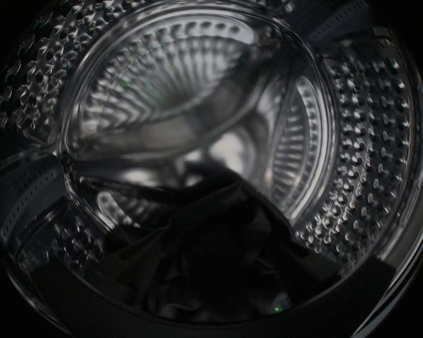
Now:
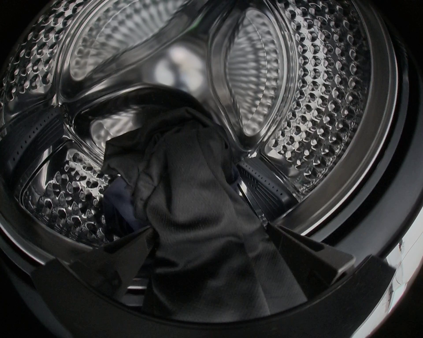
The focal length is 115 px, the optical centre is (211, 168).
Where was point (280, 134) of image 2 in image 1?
[310, 226]
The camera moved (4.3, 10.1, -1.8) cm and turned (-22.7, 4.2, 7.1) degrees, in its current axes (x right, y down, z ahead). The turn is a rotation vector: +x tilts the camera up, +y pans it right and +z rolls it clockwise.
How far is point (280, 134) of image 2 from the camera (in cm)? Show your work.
Same point in image 1: (310, 226)
Lens distortion: too large to triangulate
Depth by eye ≈ 24.8 cm
